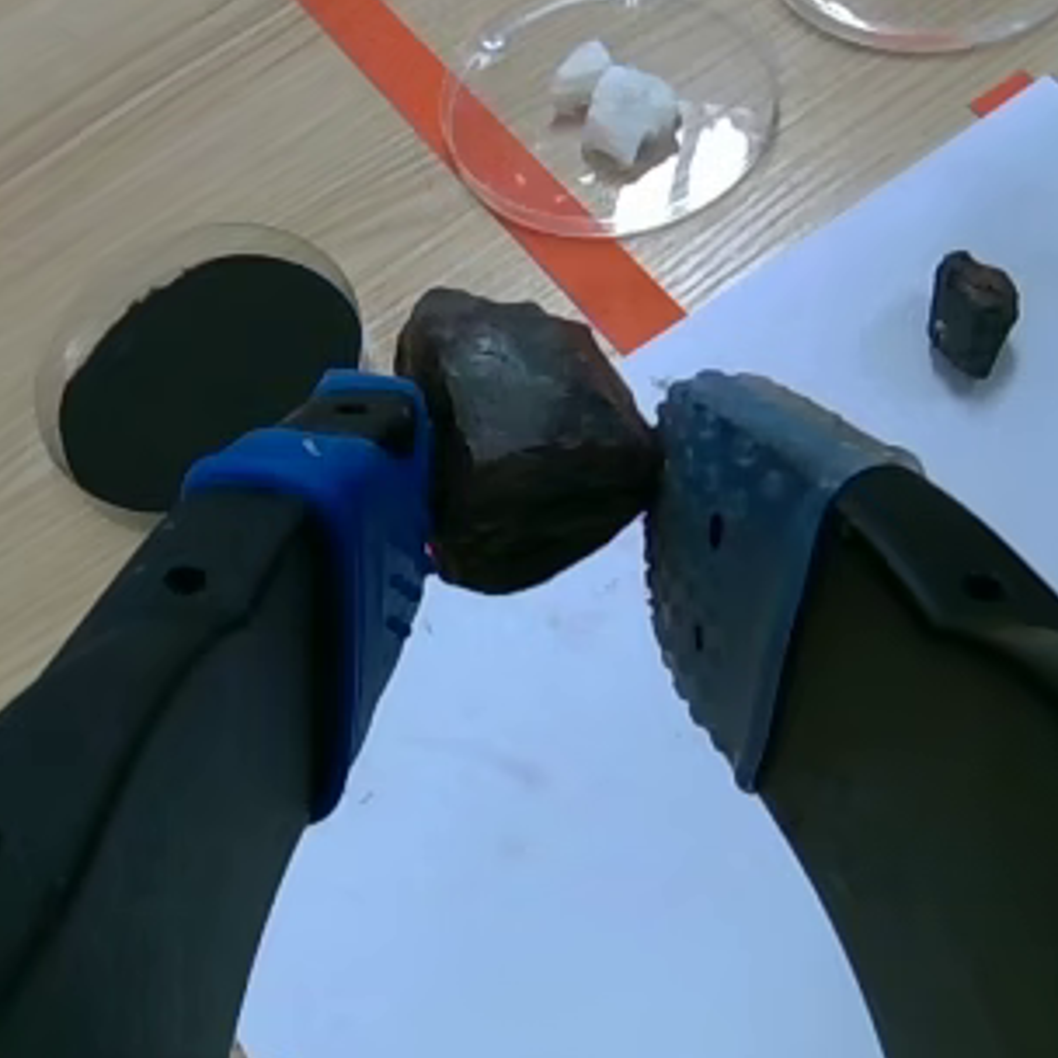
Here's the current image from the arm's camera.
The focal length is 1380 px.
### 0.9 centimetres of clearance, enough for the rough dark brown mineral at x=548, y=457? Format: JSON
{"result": false}

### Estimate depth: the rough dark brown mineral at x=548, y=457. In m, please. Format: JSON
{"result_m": 0.137}

